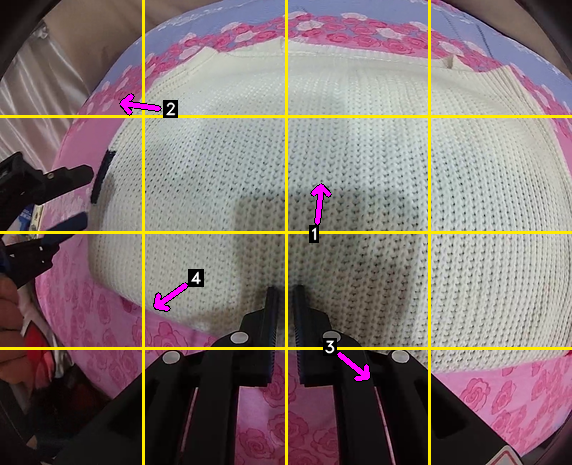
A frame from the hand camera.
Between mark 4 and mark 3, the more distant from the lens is mark 4.
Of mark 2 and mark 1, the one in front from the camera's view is mark 1.
